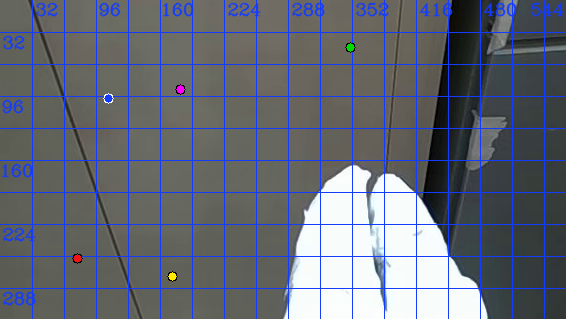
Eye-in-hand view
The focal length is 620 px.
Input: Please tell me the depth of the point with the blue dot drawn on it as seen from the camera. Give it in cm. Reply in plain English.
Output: The photo places the point with the blue dot drawn on it at a depth of 90.8 cm.
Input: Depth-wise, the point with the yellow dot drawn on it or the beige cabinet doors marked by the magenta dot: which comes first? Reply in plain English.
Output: The point with the yellow dot drawn on it and the beige cabinet doors marked by the magenta dot differ in depth, and the closer of them is the beige cabinet doors marked by the magenta dot.
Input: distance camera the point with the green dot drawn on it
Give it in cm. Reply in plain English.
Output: Looking through the camera, the point with the green dot drawn on it is about 88.8 cm away.
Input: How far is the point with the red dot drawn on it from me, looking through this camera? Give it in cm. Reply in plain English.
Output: From the viewpoint of this photo, the point with the red dot drawn on it is 112.3 cm away.
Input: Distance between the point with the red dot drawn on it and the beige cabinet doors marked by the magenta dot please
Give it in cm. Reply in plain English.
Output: The real-world distance between the point with the red dot drawn on it and the beige cabinet doors marked by the magenta dot is approximately 41.6 cm.
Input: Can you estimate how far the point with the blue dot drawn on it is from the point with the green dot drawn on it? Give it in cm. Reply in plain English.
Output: As the crow flies, the point with the green dot drawn on it to the point with the blue dot drawn on it is 34.8 cm.
